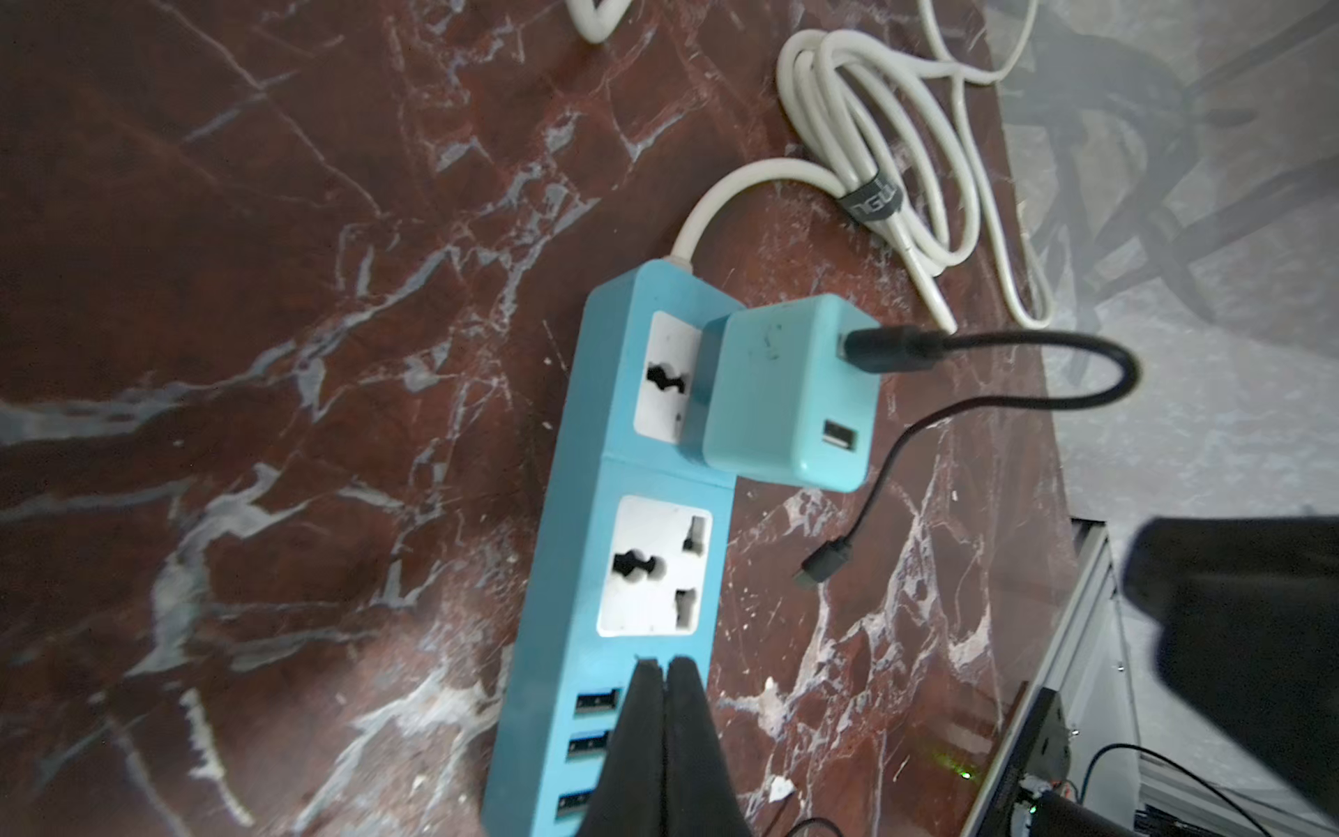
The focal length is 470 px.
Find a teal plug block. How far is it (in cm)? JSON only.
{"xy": [783, 408], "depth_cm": 10.5}
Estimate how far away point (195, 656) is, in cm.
9.9
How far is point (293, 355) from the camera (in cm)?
11.0
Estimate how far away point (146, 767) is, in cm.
9.4
